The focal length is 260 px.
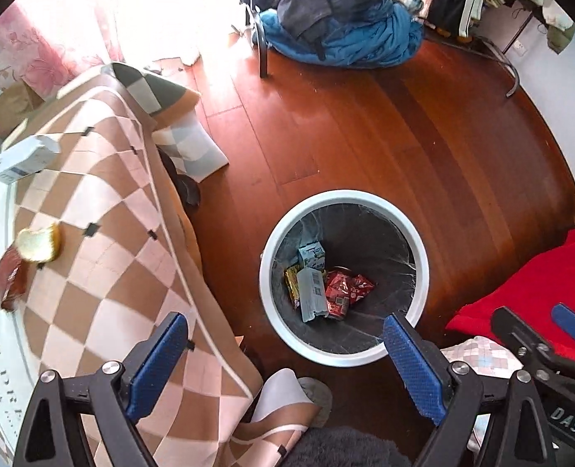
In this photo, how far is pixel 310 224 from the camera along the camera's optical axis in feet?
1.374

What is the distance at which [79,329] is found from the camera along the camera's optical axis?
14.8cm

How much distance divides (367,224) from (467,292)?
487 mm

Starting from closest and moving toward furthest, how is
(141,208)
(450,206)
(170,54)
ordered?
(141,208)
(450,206)
(170,54)

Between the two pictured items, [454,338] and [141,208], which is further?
[454,338]

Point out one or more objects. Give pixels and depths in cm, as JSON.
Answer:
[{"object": "wooden floor", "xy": [365, 135], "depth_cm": 70.7}]

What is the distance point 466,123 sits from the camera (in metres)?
0.756

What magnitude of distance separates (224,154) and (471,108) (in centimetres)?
102.8

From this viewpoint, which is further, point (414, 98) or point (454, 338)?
point (414, 98)

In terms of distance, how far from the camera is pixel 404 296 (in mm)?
370

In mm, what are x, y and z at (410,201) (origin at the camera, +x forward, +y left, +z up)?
(662, -350, 91)

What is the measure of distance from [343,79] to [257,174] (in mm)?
483

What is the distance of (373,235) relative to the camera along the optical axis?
16.66 inches

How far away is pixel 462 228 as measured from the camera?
650 millimetres

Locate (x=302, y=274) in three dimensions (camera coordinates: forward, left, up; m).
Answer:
(0.523, -0.031, -0.085)

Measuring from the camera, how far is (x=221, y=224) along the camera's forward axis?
2.056ft

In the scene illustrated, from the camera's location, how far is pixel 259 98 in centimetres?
72.9

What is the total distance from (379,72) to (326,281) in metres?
0.812
